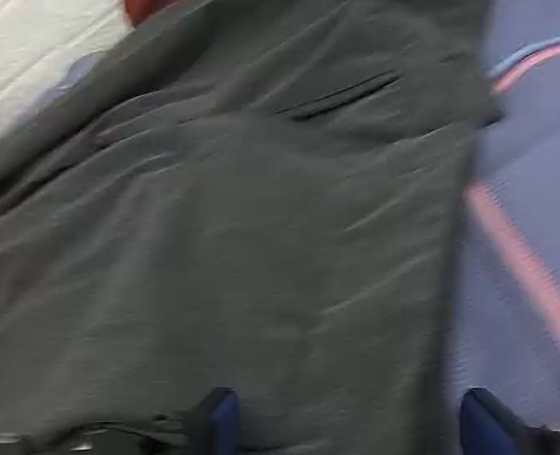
camera range gap pixel (x=543, y=78) over pixel (x=495, y=349):
7.1 cm
depth reading for pixel (x=531, y=24):
26.2 cm
depth at pixel (x=542, y=105):
21.9 cm
closest between pixel (x=466, y=245) and pixel (x=256, y=97):
pixel (x=466, y=245)
lens-to-pixel (x=555, y=102) distance:
21.6 cm
